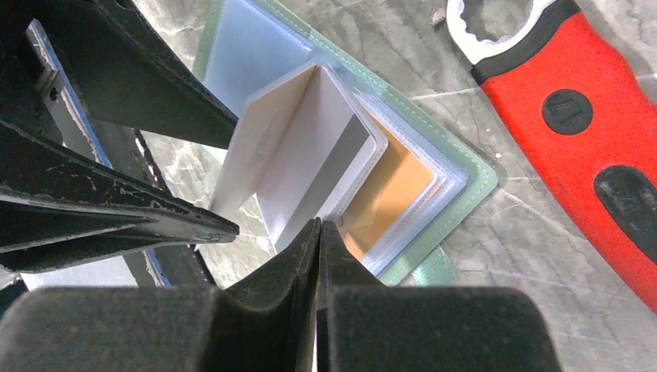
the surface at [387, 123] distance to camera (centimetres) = 13.5
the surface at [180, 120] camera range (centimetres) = 16.0
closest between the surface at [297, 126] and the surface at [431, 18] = surface at [431, 18]
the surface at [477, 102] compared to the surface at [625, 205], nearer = surface at [625, 205]
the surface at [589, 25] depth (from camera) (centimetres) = 10.0
